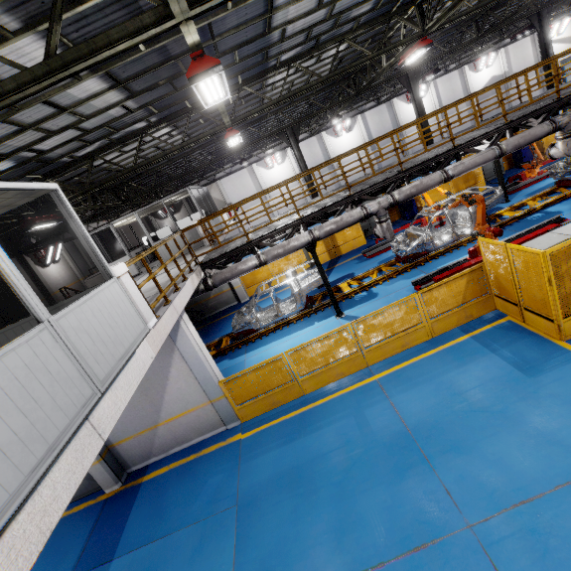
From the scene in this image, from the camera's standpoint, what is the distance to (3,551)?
259 cm

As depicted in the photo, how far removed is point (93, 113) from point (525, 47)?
42978mm

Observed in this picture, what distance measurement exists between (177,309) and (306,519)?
5.16 metres

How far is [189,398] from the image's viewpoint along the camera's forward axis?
9.00 meters

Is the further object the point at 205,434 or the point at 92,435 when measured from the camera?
the point at 205,434

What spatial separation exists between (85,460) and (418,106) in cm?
2173

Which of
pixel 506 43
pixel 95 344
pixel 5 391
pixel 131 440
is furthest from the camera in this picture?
pixel 506 43

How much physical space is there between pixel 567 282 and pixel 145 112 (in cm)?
1197

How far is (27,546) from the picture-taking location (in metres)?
2.76

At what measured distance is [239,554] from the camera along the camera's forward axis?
6069mm

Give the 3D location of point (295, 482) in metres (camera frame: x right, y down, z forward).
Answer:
(0.21, 4.15, 6.91)

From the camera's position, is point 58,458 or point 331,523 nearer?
point 58,458

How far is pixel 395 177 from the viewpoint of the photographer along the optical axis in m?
11.1

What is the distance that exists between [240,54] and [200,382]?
9.16 meters

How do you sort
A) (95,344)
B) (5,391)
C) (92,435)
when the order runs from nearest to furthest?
1. (5,391)
2. (92,435)
3. (95,344)

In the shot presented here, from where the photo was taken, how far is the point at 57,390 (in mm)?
3666

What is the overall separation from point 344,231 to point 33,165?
14.8 m

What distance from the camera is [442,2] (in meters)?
11.9

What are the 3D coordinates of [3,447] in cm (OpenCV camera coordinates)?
(-251, 144, 290)

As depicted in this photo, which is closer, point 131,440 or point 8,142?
point 8,142

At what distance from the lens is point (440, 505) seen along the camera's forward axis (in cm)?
535

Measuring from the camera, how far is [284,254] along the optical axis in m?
11.0

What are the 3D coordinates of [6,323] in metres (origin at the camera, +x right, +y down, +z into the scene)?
(-14.96, 1.99, 17.19)
